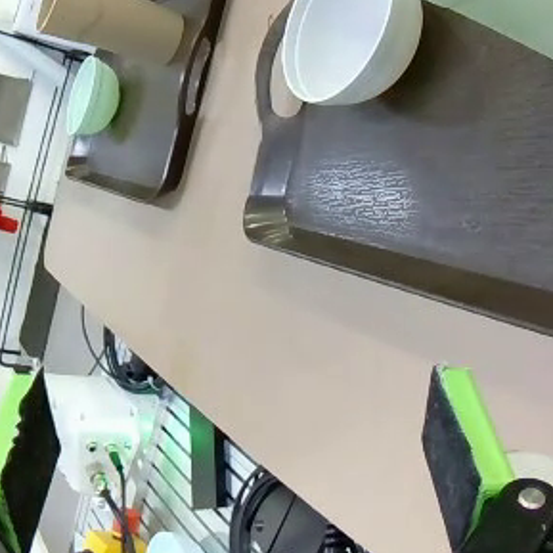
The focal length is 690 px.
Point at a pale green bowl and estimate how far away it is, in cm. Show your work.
Pixel: (94, 90)
Opposite edges: (83, 135), (104, 64)
Size in the image = √((104 − 83)² + (135 − 64)²) = 74 px
Actual size ≈ 10.1 cm
Distance from the camera = focal length × actual size ÷ size in the image = 690 × 10.1 ÷ 74 = 94.2 cm
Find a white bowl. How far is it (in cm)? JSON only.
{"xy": [354, 23], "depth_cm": 47.5}
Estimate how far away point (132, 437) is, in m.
0.97
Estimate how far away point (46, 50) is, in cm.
431.2
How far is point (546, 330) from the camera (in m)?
0.28
